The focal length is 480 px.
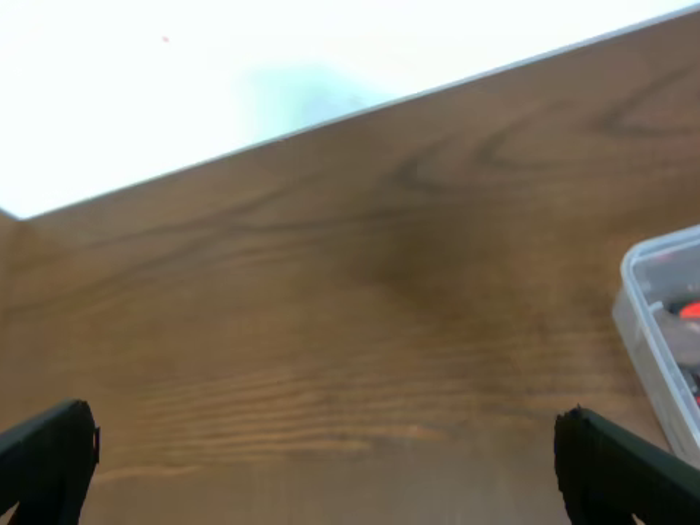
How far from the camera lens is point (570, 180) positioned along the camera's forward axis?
448 mm

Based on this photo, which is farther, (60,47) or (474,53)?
(474,53)

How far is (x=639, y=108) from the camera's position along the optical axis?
457mm

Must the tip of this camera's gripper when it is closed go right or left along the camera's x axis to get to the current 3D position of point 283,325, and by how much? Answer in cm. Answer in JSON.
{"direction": "left", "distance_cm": 6.1}

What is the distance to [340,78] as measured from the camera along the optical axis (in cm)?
49.5

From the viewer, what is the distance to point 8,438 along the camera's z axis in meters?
0.07

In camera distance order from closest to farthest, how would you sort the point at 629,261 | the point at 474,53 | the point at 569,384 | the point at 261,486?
the point at 629,261, the point at 569,384, the point at 261,486, the point at 474,53

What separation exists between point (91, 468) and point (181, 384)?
0.40m

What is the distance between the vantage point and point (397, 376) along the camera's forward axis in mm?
418

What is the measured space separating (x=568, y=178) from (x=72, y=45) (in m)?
0.47

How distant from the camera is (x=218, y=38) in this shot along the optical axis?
43.4 centimetres

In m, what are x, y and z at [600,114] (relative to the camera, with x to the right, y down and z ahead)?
(0.241, -0.143, 0.466)

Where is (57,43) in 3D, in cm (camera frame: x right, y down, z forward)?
(-26.8, -20.1, 41.7)

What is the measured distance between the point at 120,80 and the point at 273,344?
0.30 m

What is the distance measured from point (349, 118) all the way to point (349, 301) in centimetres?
22.3

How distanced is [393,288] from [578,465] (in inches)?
14.29

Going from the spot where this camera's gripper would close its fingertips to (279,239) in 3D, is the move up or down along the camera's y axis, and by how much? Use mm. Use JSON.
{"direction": "up", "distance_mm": 58}

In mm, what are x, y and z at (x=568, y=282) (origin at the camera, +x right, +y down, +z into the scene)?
(185, 17, 412)

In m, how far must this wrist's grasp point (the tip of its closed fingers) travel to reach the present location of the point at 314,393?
0.35

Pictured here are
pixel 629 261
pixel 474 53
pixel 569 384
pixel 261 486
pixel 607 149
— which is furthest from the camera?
pixel 474 53

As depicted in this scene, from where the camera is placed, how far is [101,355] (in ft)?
1.68

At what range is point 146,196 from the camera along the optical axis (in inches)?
23.31

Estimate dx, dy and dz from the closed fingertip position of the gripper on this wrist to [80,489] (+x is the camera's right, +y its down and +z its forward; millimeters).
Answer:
(-47, 10, -6)

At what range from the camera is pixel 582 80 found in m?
0.49

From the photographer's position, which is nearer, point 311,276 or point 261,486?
point 261,486

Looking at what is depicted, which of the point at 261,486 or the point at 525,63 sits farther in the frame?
the point at 525,63

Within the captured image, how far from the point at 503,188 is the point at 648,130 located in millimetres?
138
